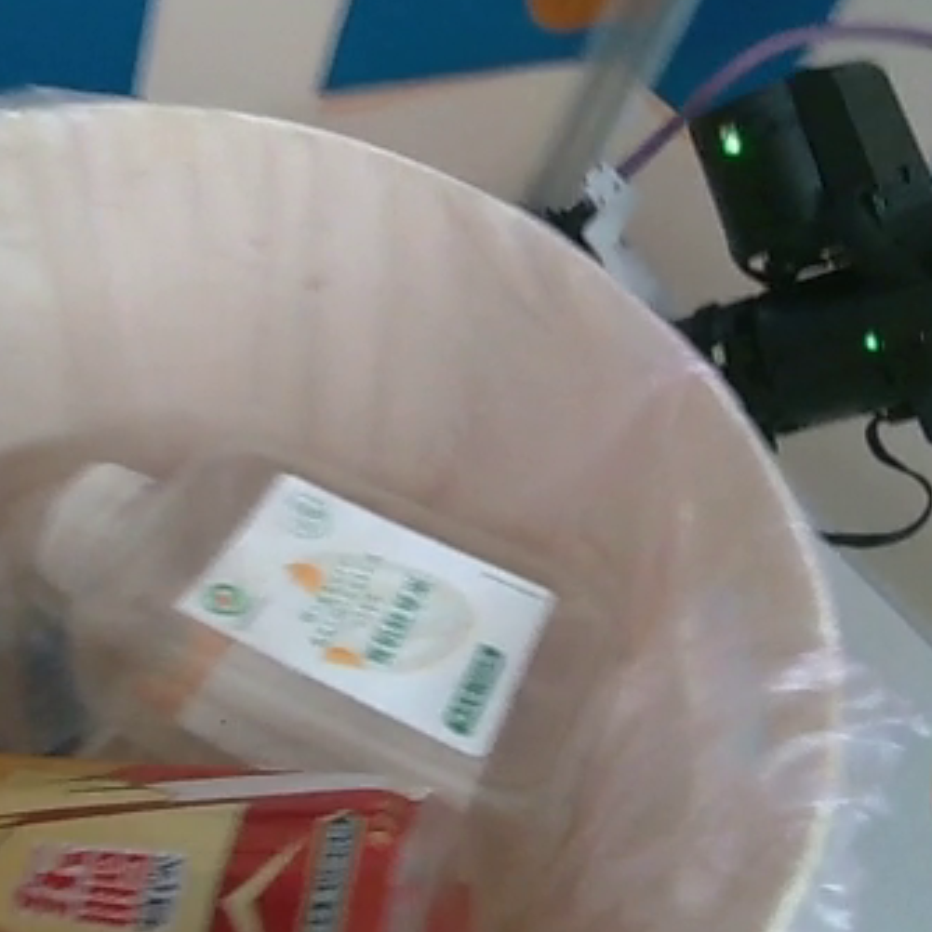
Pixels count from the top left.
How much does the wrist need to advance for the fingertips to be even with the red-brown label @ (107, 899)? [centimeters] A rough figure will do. 8 cm
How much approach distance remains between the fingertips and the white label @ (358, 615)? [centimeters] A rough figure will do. 16 cm
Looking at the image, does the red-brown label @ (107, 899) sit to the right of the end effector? no
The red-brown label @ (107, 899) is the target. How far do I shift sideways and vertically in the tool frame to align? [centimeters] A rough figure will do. left 6 cm; down 13 cm
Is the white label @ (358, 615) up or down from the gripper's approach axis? down
